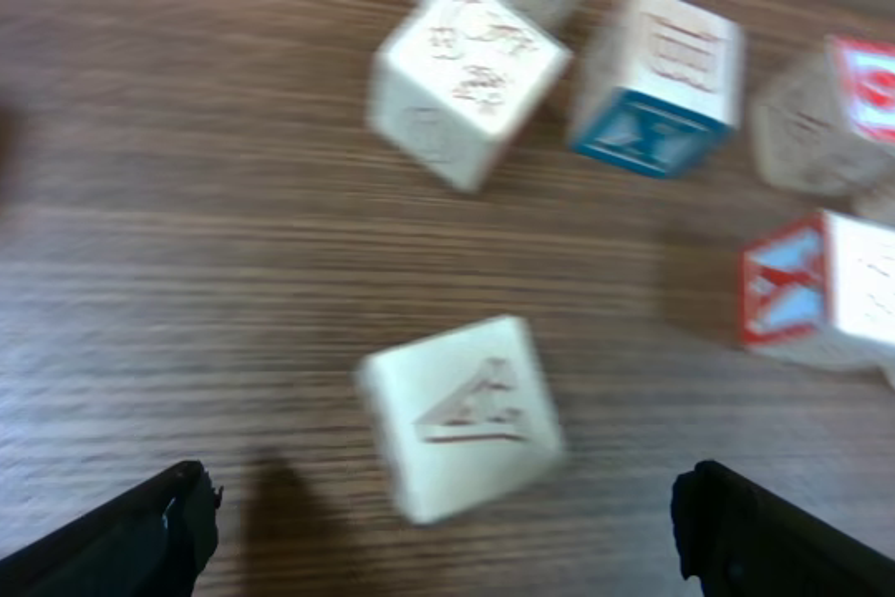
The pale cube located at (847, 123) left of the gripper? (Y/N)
N
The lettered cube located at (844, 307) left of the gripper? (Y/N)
N
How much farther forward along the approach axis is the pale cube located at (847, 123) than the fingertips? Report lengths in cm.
7.6 cm more.
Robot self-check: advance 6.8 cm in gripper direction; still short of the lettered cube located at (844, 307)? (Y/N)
N
